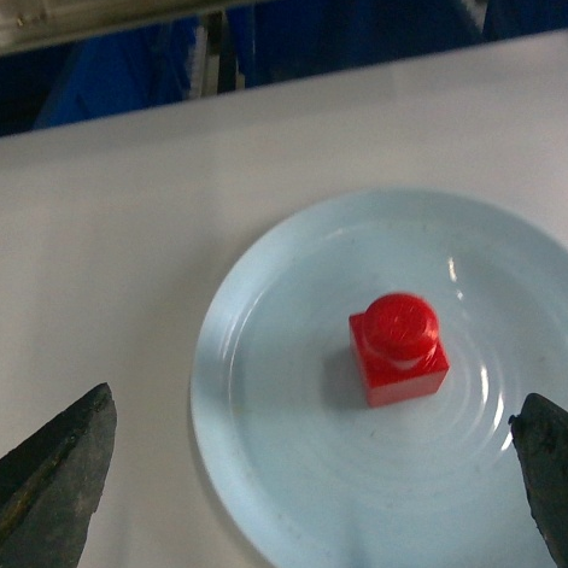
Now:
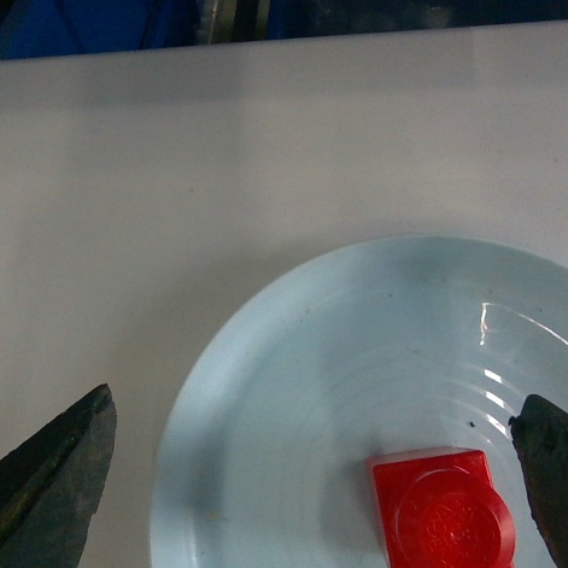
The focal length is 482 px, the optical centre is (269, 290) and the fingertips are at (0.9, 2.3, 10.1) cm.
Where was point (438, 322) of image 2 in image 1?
[390, 253]
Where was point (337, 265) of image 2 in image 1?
[310, 220]
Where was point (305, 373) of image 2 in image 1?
[297, 300]
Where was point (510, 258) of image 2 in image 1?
[433, 200]
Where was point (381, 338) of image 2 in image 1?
[350, 269]
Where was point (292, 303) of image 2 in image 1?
[281, 253]
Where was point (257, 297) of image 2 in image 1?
[253, 248]
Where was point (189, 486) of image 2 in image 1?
[219, 385]
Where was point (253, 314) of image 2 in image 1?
[254, 262]
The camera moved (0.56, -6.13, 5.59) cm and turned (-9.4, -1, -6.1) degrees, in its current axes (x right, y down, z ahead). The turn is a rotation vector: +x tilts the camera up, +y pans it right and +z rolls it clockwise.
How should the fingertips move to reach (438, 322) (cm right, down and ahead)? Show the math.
Same point in image 1: (390, 253)
Lens distortion: small
Corrected for the turn = (390, 253) rotated by (9.4, 1, 6.1) degrees = (410, 186)
Disparity in y = 186 - 322 = -136 px
Pixels from centre = 186 - 290 = -104 px
Depth = (focal length * move down - pixels from centre * move ahead) / disparity = (482 * (-6.13) - (-104) * 5.59) / (-136) = (-2954.66 - (-581.36)) / (-136) = -2373.3 / (-136) = 17.5 cm
Right of the camera = (x - centre x) * depth / focal length = (438 - 269) * 17.5 / 482 = 6.1 cm
Down from the camera = (y - centre y) * depth / focal length = (322 - 290) * 17.5 / 482 = 1.2 cm
Offset = (right, down, depth) - fingertips = (6.1, 1.2, 17.5) - (0.9, 2.3, 10.1) = (5.2, -1.1, 7.4) cm
Is that point where the fingertips would close? no
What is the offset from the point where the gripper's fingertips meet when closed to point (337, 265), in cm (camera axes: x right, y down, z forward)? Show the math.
Same point in image 1: (310, 220)
Lens distortion: small
Corrected for the turn = (310, 220) rotated by (9.4, 1, 6.1) degrees = (332, 142)
Disparity in y = 142 - 265 = -123 px
Pixels from centre = 142 - 290 = -148 px
Depth = (focal length * move down - pixels from centre * move ahead) / disparity = (482 * (-6.13) - (-148) * 5.59) / (-123) = (-2954.66 - (-827.32)) / (-123) = -2127.34 / (-123) = 17.3 cm
Right of the camera = (x - centre x) * depth / focal length = (337 - 269) * 17.3 / 482 = 2.4 cm
Down from the camera = (y - centre y) * depth / focal length = (265 - 290) * 17.3 / 482 = -0.9 cm
Offset = (right, down, depth) - fingertips = (2.4, -0.9, 17.3) - (0.9, 2.3, 10.1) = (1.5, -3.2, 7.2) cm
Is that point where the fingertips would close? no
